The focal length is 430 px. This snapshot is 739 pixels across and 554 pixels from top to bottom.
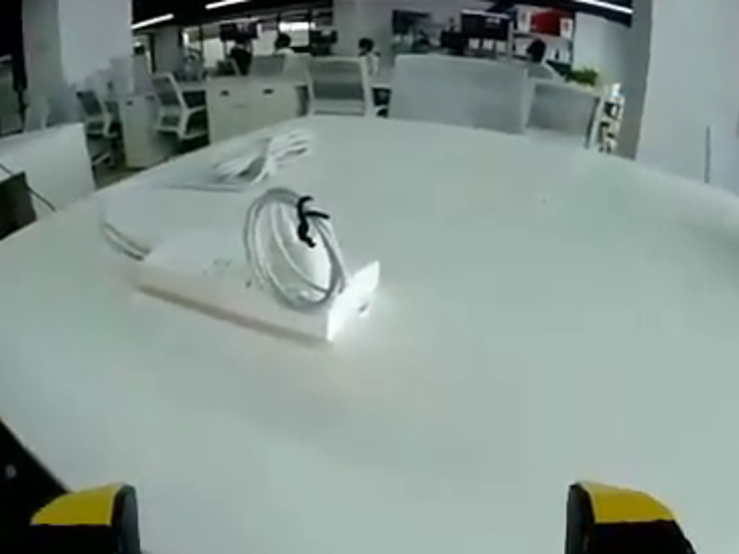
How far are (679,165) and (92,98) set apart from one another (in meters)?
5.149

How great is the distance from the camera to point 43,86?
3.345 meters

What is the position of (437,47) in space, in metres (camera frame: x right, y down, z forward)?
(0.839, -2.792, 4.649)

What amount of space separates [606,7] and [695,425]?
18.479 feet

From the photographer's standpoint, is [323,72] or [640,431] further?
[323,72]

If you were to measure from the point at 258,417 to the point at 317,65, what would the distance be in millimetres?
2785

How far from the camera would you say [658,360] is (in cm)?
28.2

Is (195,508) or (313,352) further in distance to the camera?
(313,352)

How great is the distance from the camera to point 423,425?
0.235 meters

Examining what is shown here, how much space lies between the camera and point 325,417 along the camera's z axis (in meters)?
0.239

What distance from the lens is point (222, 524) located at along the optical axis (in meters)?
0.172

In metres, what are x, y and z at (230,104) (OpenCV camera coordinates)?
(-1.034, -1.324, 2.957)

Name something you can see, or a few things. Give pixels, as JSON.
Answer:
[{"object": "looped cable", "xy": [291, 252]}]

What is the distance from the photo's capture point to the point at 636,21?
2.155m

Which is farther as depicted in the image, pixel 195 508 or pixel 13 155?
pixel 13 155

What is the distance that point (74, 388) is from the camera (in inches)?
9.54

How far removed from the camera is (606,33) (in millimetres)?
4017

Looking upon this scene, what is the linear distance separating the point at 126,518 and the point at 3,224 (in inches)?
87.27
